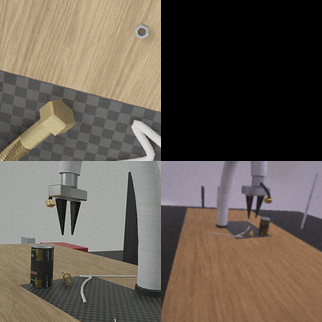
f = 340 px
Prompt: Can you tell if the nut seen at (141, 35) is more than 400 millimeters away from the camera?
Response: No

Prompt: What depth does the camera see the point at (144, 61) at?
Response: 265 millimeters

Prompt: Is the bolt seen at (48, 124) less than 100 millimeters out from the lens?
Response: No

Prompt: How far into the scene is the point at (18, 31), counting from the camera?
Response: 276 millimeters

